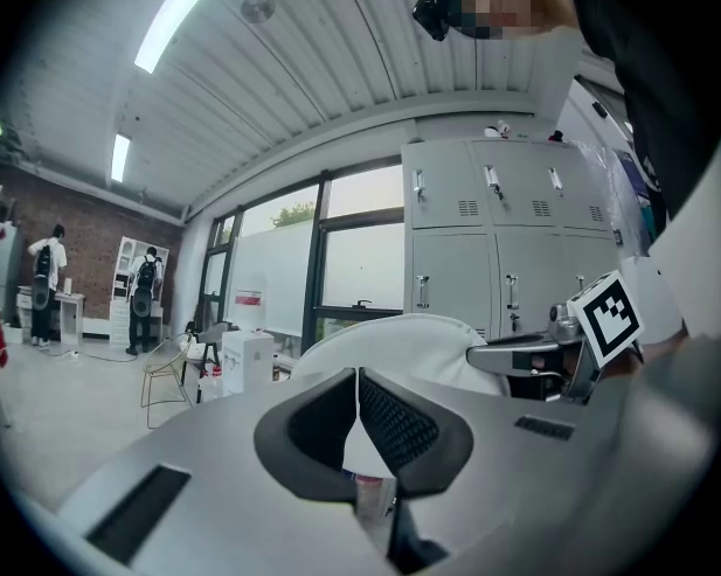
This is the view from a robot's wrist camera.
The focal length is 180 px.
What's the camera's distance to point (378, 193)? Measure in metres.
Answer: 1.649m.
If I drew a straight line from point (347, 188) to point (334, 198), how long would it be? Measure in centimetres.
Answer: 18.0cm.
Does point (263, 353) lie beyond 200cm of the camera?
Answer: No.
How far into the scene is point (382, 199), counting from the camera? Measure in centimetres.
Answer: 161.8cm.
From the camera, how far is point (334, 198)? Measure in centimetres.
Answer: 185.0cm.
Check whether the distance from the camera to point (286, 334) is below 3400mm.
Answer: Yes.
